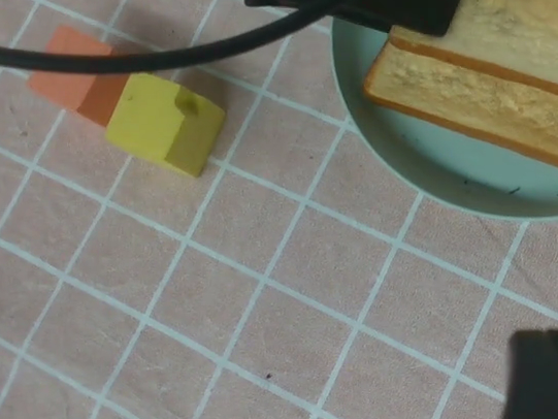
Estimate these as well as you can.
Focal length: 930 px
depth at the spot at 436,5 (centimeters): 36.7
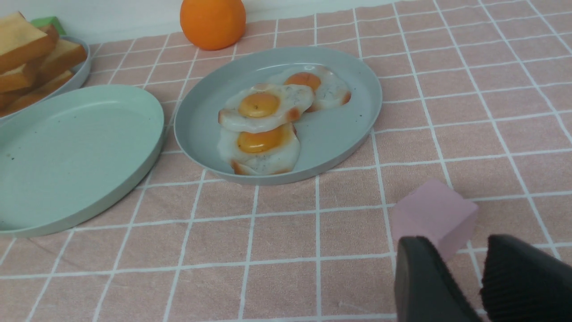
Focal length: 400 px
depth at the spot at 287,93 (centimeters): 37.0
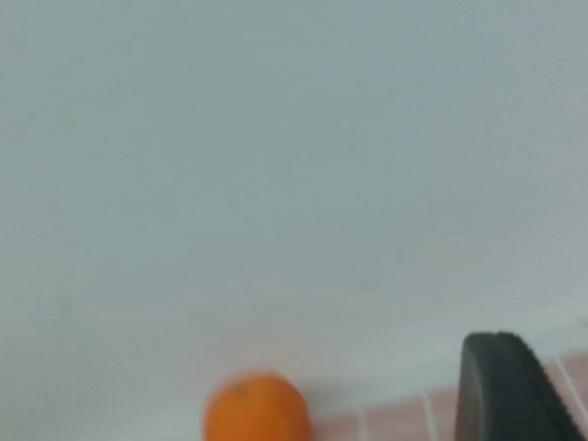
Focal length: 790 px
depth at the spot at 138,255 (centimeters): 59.8
